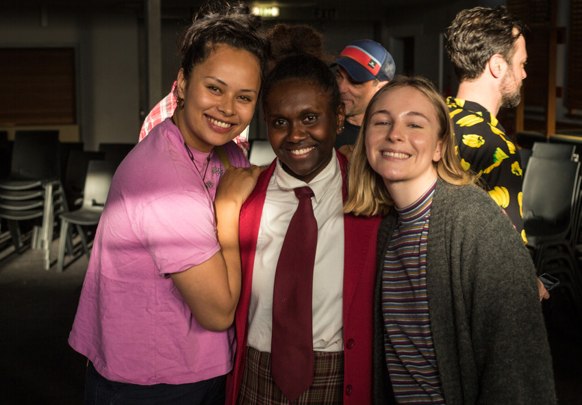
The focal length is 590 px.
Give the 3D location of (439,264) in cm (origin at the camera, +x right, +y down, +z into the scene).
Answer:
(32, 13, 125)

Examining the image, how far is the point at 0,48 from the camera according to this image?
1109 centimetres

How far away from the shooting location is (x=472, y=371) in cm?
123

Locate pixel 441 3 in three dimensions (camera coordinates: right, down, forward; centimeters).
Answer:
(269, -356, 1050)

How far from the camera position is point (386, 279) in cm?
137

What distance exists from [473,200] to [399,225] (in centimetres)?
20

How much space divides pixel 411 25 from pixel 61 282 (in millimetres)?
8629

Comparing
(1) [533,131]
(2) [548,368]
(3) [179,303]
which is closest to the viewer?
(2) [548,368]

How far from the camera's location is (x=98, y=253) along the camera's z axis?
1.42 meters

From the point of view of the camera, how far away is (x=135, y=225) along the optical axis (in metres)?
1.32

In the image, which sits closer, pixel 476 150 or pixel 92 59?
pixel 476 150

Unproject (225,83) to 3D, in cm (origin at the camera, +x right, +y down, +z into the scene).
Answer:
(-15, -28, 137)

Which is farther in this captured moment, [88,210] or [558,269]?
[88,210]

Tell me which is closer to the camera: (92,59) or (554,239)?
(554,239)

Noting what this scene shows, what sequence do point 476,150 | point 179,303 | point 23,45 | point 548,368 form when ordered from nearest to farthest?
point 548,368, point 179,303, point 476,150, point 23,45

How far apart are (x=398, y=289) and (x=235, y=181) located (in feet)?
1.59

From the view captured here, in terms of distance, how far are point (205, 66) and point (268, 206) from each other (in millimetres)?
377

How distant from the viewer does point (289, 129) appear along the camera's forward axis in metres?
1.44

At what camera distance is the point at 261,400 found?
1.43 metres

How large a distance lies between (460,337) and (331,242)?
37 centimetres

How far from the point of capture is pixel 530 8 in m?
8.70

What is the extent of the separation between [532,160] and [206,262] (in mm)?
4188

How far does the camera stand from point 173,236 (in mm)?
1288
